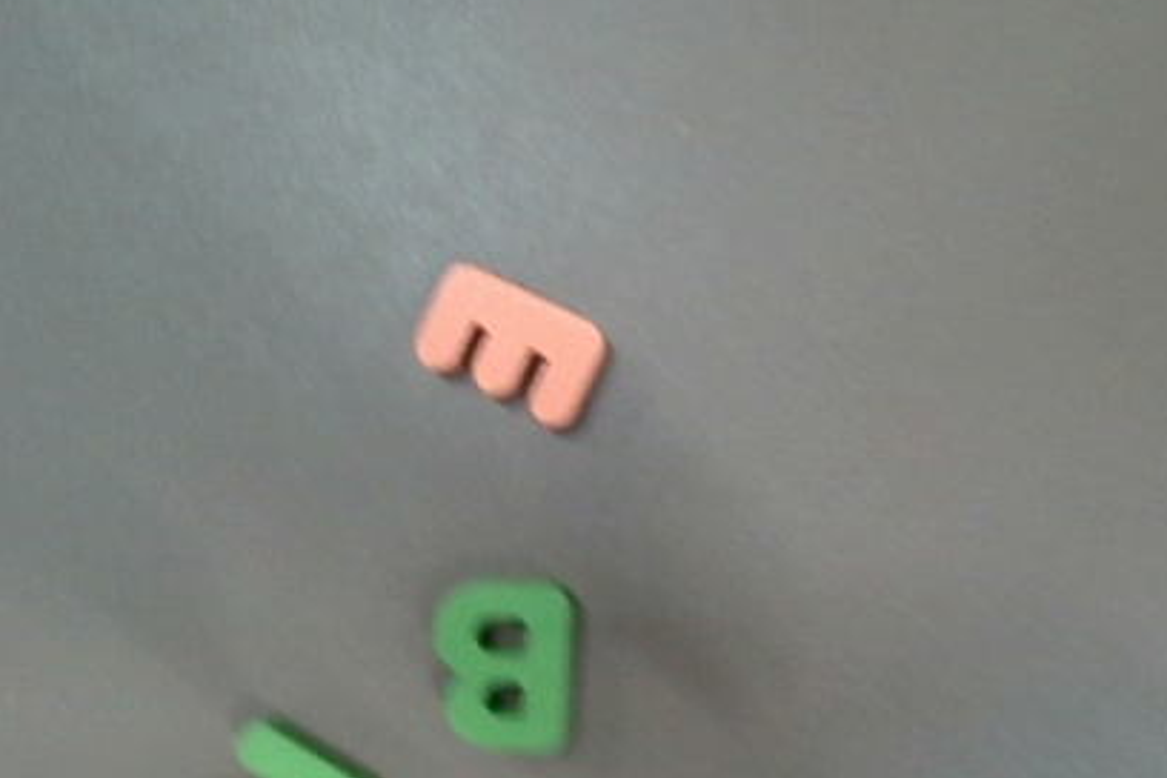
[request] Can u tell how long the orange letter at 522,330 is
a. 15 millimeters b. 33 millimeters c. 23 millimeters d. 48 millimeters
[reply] b
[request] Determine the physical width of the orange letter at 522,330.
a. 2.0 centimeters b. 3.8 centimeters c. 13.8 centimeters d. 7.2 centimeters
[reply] a
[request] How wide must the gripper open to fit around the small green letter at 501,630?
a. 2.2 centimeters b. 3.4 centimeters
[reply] a
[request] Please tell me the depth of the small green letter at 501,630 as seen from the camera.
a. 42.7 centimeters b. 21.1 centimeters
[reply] b
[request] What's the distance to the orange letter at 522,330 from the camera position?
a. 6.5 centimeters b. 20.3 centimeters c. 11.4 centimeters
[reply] b
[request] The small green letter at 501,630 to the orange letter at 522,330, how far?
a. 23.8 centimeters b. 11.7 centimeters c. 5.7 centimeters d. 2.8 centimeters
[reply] c
